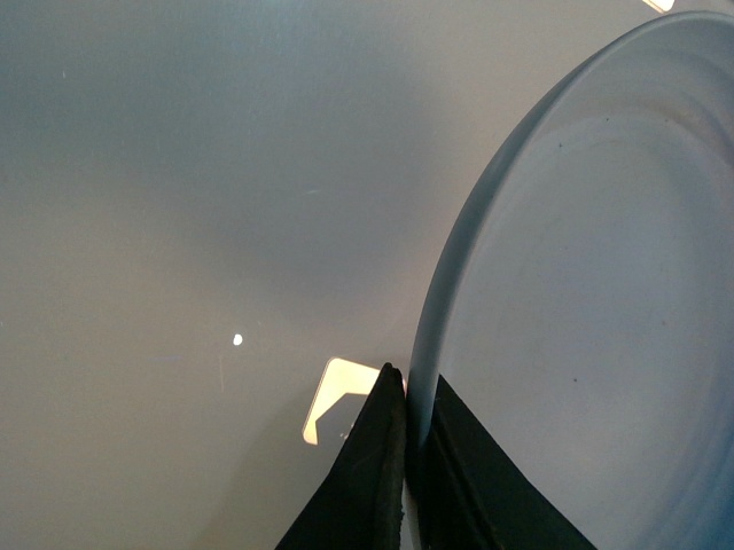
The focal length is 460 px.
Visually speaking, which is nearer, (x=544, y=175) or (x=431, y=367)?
(x=431, y=367)

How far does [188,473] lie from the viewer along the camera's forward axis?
0.951 ft

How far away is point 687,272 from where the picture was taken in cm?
16.5

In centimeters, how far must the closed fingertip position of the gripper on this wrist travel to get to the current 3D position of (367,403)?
2.1

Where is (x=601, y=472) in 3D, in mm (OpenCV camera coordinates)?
(81, 66, 157)

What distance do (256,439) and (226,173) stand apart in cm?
17.5

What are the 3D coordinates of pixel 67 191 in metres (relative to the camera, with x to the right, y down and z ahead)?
(-0.175, -0.052, 0.264)

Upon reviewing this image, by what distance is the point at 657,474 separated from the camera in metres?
0.17

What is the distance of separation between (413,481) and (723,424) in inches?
6.79

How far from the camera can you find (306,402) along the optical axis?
312 millimetres

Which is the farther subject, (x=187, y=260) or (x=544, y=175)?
(x=187, y=260)

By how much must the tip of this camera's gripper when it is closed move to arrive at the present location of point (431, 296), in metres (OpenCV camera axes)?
(0.004, -0.018, -0.011)

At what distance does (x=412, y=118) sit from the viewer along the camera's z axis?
33.3 centimetres

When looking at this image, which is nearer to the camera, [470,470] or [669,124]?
[470,470]

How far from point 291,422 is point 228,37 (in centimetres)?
25.5

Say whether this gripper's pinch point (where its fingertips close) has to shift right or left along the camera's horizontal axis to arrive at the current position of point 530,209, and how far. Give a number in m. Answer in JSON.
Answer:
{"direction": "right", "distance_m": 0.036}

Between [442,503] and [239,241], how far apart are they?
0.25 m

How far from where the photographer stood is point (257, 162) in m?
0.30

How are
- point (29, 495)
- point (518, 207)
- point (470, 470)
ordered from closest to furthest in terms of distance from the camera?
point (470, 470)
point (518, 207)
point (29, 495)

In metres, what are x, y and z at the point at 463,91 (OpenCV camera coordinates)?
(0.074, -0.145, 0.348)

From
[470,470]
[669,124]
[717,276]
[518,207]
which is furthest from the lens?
[717,276]

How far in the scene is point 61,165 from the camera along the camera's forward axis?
26.3 centimetres

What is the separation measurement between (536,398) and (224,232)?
0.729 ft

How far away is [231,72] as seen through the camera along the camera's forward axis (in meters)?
0.29

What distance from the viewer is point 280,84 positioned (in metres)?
0.30

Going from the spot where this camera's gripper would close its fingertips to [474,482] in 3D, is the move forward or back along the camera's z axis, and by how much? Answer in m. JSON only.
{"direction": "back", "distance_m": 0.034}

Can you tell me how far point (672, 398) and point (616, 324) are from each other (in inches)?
1.99
